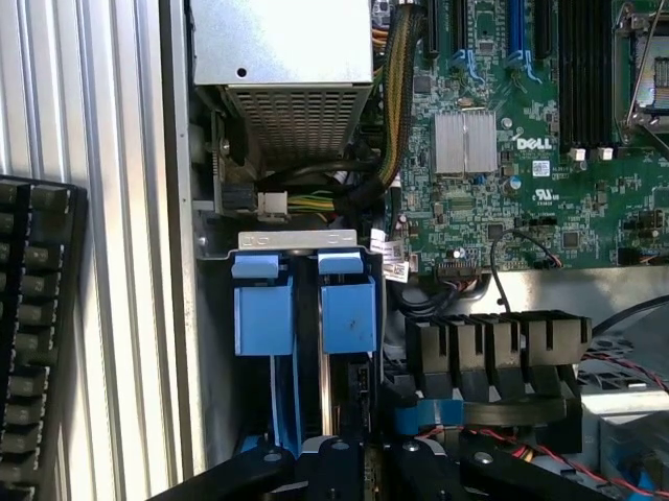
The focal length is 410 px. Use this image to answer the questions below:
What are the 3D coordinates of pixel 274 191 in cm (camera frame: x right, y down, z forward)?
(-3.1, -3.3, 21.1)

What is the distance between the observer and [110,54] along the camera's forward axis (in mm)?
297

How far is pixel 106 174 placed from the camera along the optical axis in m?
0.301

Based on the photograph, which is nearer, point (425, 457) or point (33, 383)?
point (425, 457)

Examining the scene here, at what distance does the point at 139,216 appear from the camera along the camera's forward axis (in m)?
0.305

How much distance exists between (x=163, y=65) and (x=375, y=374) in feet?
0.444

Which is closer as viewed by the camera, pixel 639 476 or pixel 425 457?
pixel 425 457

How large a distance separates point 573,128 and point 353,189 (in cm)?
18.5

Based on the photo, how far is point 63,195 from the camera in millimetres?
271

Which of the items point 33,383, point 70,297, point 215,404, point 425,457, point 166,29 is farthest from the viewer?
point 70,297

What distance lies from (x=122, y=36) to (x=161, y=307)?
0.663ft

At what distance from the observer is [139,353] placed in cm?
31.2

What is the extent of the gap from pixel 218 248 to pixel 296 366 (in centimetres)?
7.2

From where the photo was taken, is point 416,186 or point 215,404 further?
point 416,186

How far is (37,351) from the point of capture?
0.894ft

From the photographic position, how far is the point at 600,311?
1.052 ft

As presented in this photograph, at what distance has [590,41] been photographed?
0.289m

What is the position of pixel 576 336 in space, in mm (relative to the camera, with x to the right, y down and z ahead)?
(135, 45, 226)

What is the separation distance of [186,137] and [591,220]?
290mm

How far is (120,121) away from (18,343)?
0.168 metres

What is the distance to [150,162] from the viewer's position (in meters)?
0.304

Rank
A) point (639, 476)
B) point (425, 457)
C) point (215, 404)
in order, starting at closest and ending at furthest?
point (425, 457) → point (215, 404) → point (639, 476)

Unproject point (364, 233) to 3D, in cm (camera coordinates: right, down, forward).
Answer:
(2.1, -1.5, 28.1)
